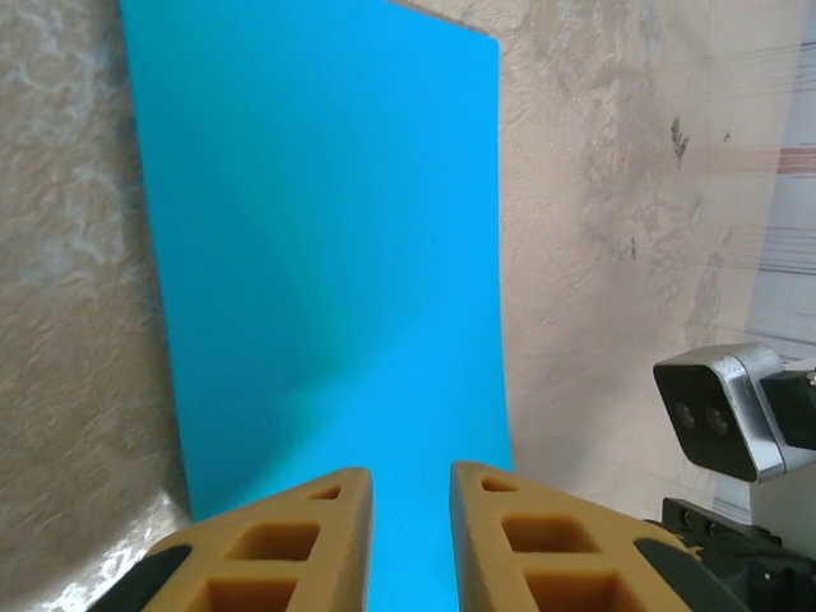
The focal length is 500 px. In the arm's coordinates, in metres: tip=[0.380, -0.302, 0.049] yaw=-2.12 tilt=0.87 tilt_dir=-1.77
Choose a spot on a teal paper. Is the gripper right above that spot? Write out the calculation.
Teal paper: at (319, 134)
Going straight down, the gripper lands at: (314, 438)
Gap right in the image ≈ 0.004 m
Gap up in the image ≈ 0.066 m
Image right, in the arm's axes = (cos(yaw), sin(yaw)) = (cos(-2.12), sin(-2.12)) = (-0.522, -0.853)
Image up, in the arm's axes = (-sin(yaw), cos(yaw)) = (0.853, -0.522)
Move = gap right × image right + gap up × image up = 0.004 × (-0.522, -0.853) + 0.066 × (0.853, -0.522) = (0.054, -0.038) m
Goal = tip + move = (0.380, -0.302) + (0.054, -0.038) = (0.434, -0.340) m
Distance to move = √(0.054² + (-0.038)²) = 0.066 m
Lined up (within 0.02 m)? 0.066 ≥ 0.02, so no
